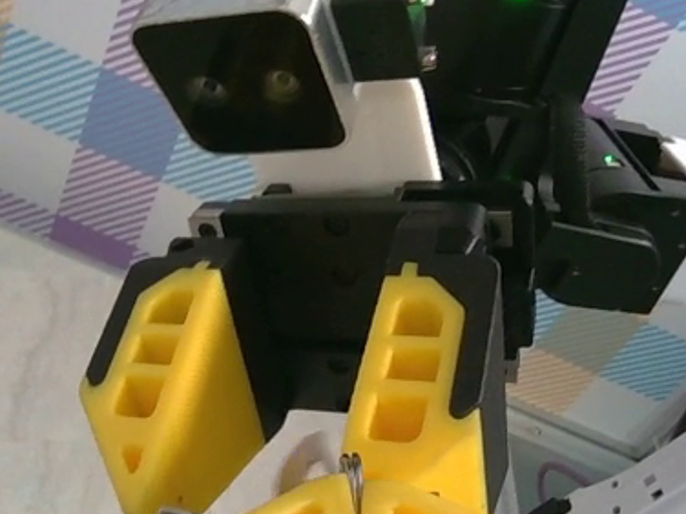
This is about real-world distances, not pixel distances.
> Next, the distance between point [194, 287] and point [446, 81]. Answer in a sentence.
The 3D distance between point [194, 287] and point [446, 81] comes to 11.2 cm.
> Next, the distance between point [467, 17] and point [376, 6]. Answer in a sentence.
The 3D distance between point [467, 17] and point [376, 6] comes to 8.8 cm.
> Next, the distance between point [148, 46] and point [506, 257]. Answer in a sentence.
The 3D distance between point [148, 46] and point [506, 257] comes to 10.2 cm.
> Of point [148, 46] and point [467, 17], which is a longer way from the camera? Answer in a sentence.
In terms of distance to the camera, between point [148, 46] and point [467, 17] the larger belongs to point [467, 17].
